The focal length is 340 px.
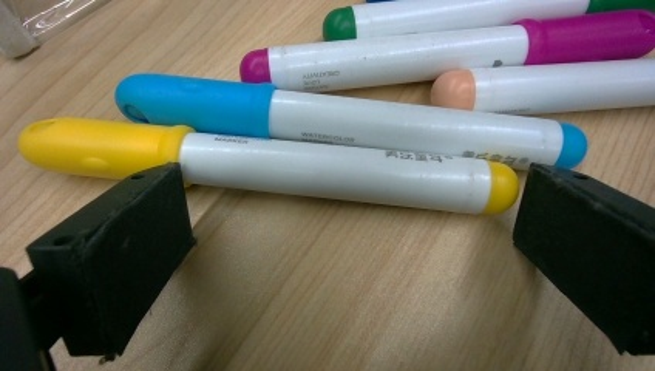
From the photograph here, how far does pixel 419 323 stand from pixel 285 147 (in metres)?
0.058

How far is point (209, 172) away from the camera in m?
0.088

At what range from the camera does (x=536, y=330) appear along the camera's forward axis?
86 mm

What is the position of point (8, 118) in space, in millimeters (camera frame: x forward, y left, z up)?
(109, 104, 22)

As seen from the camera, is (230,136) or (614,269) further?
(230,136)

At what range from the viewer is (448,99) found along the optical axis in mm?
100

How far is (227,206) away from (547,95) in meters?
0.101

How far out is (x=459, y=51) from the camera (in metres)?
0.104

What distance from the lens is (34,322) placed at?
4.9 centimetres

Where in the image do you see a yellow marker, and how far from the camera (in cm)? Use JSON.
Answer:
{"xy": [271, 166], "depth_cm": 8.7}

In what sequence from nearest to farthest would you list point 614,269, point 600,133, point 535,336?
point 614,269, point 535,336, point 600,133

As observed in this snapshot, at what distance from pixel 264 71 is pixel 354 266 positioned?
0.207 ft

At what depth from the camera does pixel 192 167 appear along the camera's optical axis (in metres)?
0.088

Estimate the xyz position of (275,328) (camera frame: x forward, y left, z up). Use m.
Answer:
(0.086, 0.013, -0.037)

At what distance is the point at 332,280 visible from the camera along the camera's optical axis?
0.296 ft

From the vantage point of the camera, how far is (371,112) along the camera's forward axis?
0.094 m

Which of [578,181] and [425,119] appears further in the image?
[425,119]

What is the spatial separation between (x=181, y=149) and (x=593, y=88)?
0.121 metres

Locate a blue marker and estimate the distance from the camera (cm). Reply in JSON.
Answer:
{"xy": [348, 122], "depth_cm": 9.3}
